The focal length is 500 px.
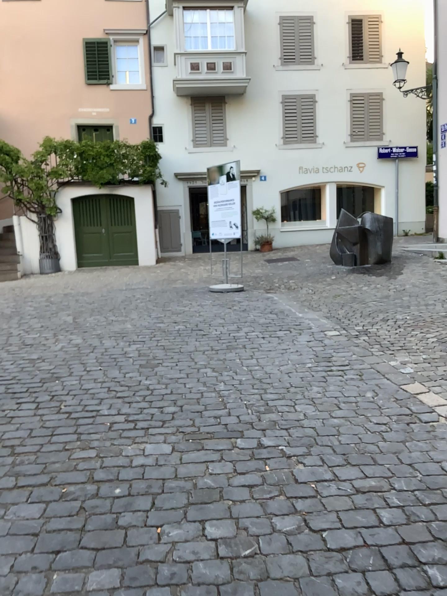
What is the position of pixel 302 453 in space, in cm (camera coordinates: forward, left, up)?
(269, -43, -88)

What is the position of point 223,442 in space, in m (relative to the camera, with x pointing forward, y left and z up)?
(2.86, -0.01, -0.86)

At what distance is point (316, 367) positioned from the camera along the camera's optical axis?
4176mm

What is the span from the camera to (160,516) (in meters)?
2.16

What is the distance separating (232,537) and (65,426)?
1551 millimetres

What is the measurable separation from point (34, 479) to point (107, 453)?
397 millimetres

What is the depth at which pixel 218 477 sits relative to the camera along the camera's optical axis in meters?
2.48

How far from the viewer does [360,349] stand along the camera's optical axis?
4.67 metres

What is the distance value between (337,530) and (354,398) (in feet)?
4.93

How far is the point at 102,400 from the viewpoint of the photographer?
359 centimetres

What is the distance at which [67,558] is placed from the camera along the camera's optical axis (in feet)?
6.27

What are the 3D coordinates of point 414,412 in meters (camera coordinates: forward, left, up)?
(3.19, -1.23, -0.77)

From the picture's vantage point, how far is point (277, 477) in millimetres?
2465

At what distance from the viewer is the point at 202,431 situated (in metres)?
3.03

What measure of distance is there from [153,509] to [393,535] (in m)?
1.01

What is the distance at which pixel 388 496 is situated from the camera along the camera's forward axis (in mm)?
2291
